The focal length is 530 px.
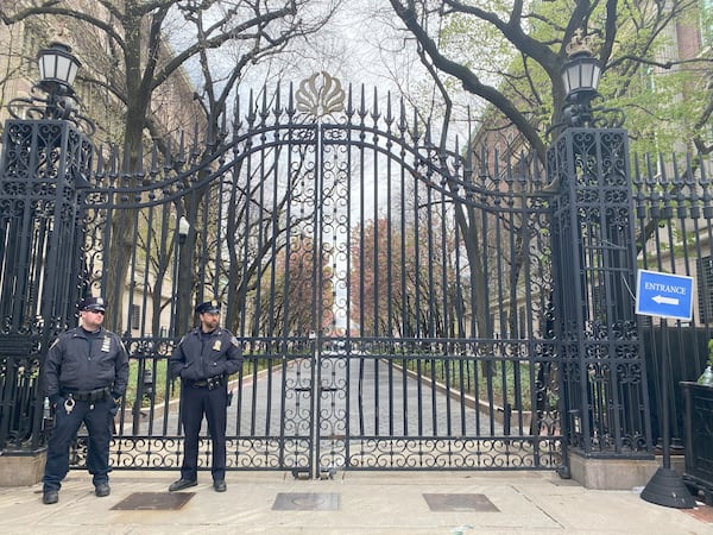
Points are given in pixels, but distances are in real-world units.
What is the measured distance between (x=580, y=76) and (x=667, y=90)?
827 centimetres

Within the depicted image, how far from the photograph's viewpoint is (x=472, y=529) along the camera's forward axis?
4781 mm

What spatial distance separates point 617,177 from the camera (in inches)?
270

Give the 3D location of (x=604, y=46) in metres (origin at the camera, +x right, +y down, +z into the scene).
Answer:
(5.55, -4.94, 11.79)

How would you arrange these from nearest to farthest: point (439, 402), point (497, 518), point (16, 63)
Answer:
point (497, 518)
point (439, 402)
point (16, 63)

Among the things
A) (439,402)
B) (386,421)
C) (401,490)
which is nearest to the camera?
(401,490)

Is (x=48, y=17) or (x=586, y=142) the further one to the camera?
(x=48, y=17)

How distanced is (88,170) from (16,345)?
2.57 metres

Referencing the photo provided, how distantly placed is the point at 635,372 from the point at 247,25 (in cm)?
1307

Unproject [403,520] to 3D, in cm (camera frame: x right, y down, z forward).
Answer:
(45, 241, 501)

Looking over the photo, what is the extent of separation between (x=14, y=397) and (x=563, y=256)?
23.1 ft

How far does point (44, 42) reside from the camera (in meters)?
15.4

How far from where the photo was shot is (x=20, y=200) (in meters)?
6.55

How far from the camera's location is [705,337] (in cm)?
672

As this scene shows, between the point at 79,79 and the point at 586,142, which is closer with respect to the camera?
the point at 586,142

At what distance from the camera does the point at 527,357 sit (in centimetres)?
684

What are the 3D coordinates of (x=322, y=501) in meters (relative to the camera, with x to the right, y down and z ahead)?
(-0.36, 2.48, 5.59)

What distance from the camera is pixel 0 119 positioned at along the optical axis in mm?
19781

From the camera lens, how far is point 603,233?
6.63m

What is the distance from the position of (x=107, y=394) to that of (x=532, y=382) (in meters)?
5.10

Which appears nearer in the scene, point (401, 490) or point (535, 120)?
point (401, 490)

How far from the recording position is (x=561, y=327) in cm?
699

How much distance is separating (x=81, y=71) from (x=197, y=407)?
12957mm
